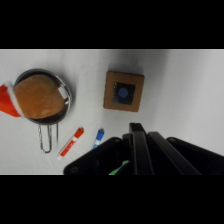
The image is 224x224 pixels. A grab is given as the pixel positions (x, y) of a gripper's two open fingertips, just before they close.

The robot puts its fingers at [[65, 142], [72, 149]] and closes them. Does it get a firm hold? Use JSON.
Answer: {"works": true}

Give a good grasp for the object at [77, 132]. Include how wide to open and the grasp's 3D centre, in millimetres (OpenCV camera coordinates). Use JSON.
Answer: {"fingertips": [[65, 140], [75, 147]], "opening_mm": 38, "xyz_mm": [-127, 93, 368]}

